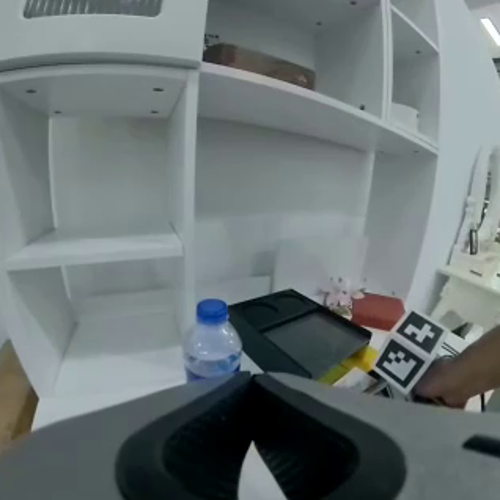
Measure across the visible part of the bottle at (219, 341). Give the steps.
Real size ≈ 5.5 cm
Endpoints: (186, 341), (239, 341)
Size in pixels = 239 - 186 = 53 px
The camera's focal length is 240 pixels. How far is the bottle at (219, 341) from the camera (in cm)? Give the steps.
Depth = focal length * real size / size in pixels = 240 * 5.5 / 53 = 24.9 cm
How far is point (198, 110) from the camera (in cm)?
46.8
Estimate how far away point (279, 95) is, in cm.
34.6
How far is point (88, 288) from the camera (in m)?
0.556
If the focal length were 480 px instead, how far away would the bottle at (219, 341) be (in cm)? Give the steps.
Depth = focal length * real size / size in pixels = 480 * 5.5 / 53 = 49.8 cm
